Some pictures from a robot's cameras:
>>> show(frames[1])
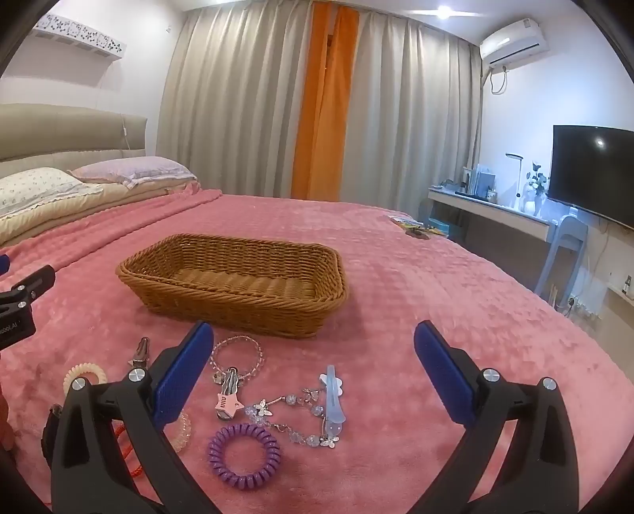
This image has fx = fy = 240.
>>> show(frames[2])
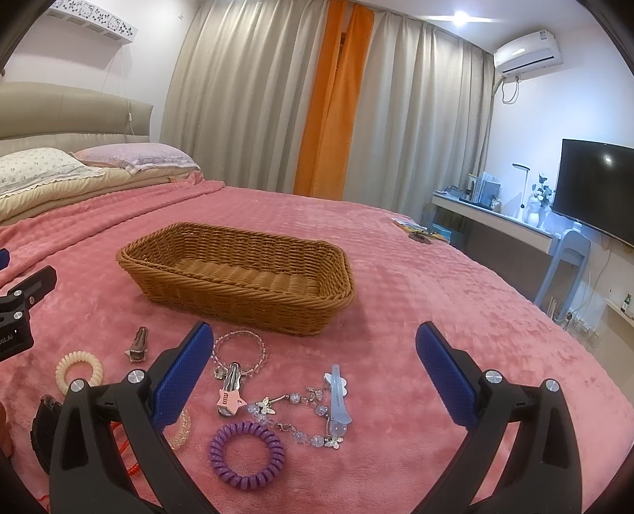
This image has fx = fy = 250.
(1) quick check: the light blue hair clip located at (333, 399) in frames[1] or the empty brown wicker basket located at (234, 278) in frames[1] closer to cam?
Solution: The light blue hair clip
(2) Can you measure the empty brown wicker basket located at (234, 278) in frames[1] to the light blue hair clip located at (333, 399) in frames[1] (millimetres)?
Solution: Roughly 254 millimeters
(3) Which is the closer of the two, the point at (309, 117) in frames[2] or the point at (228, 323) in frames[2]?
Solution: The point at (228, 323) in frames[2]
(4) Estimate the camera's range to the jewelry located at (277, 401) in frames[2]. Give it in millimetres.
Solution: Roughly 174 millimeters
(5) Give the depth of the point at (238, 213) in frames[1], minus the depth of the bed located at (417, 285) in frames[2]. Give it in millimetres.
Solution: 454 millimeters
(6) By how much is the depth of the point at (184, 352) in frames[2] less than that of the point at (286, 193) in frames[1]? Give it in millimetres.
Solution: 1960 millimeters
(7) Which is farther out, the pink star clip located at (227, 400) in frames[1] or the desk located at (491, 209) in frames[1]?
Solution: The desk
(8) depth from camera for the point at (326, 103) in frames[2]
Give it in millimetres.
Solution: Roughly 1766 millimeters
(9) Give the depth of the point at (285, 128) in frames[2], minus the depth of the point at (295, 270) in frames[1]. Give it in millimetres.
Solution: 1454 millimeters
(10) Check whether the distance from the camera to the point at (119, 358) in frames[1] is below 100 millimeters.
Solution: Nope
